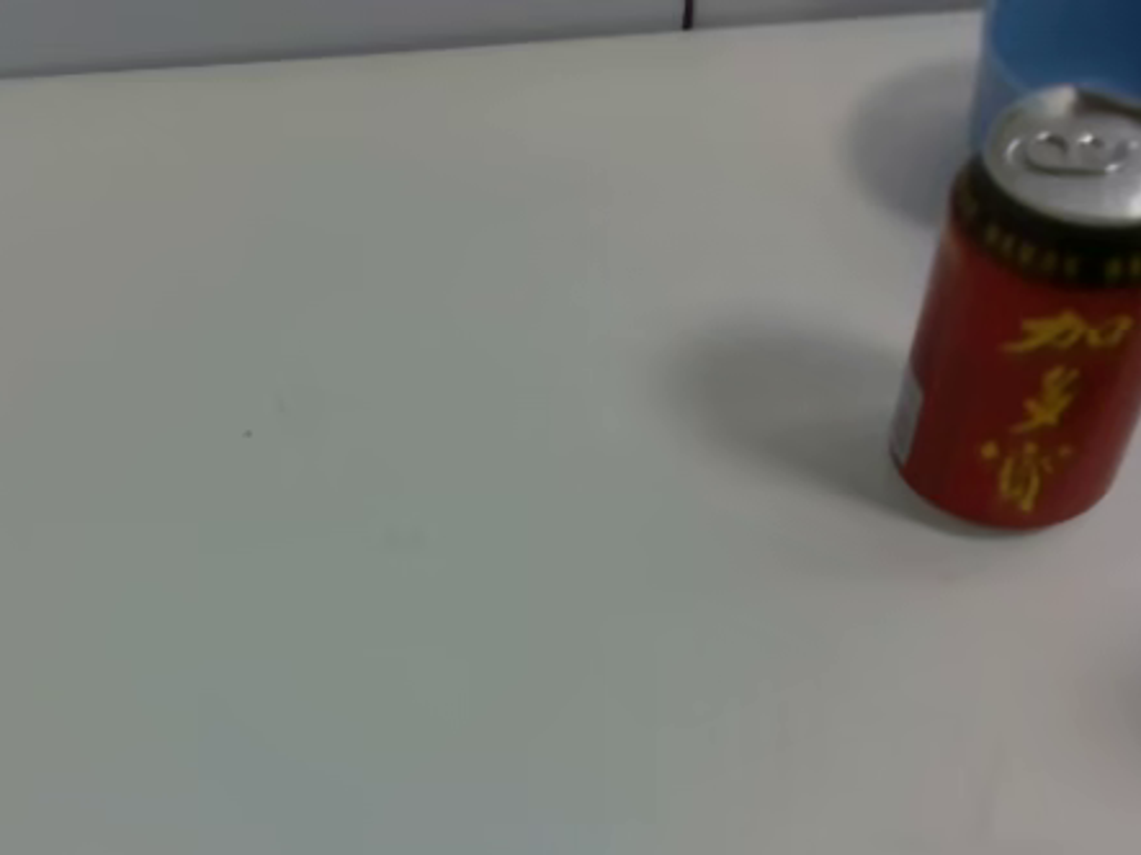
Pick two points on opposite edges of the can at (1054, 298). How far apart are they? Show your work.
Real size ≈ 12.5 cm
Opposite edges: (996, 527), (1106, 95)
Apparent size = √((1106 − 996)² + (527 − 95)²) = 446 px
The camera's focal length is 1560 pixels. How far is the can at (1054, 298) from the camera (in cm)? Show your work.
Depth = focal length × real size ÷ apparent size = 1560 × 12.5 ÷ 446 = 43.7 cm
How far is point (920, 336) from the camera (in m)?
0.459
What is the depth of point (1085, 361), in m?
0.420
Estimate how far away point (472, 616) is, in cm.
47.4
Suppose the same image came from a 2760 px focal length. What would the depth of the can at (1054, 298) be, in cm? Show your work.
Depth = focal length × real size ÷ apparent size = 2760 × 12.5 ÷ 446 = 77.4 cm
